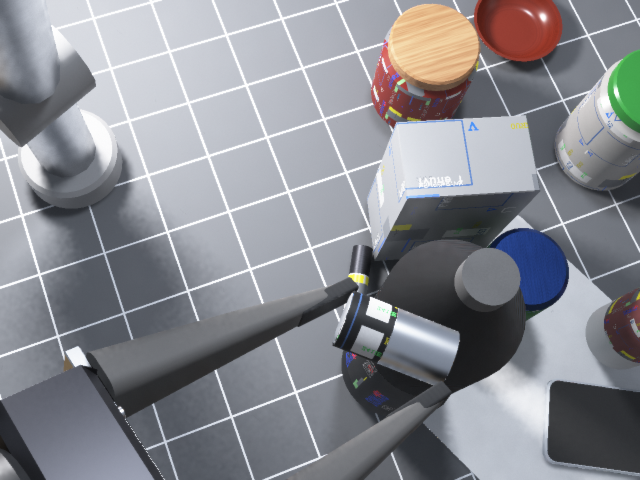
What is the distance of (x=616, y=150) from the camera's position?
2.222ft

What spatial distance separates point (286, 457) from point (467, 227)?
9.67 inches

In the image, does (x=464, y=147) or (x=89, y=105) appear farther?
(x=89, y=105)

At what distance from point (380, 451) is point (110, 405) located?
10.3 cm

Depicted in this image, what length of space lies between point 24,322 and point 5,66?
279 mm

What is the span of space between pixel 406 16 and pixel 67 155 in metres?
0.312

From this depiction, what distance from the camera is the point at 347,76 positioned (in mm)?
777

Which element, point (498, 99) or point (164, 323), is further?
point (498, 99)

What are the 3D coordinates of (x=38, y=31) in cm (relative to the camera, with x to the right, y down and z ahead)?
(-16.3, -12.0, 45.5)

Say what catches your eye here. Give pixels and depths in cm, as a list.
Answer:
- bowl (518,27): 80.4 cm
- battery (396,339): 33.4 cm

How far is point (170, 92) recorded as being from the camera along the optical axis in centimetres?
75.7

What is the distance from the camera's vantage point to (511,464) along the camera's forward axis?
0.675 m

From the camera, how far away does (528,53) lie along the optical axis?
79.3 centimetres

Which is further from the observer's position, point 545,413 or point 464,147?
point 545,413

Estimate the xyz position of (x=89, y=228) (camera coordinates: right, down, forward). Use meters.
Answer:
(-0.208, -0.010, 0.711)

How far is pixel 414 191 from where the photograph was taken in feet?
1.856

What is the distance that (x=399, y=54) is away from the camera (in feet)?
2.212

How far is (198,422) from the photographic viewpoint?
2.192 feet
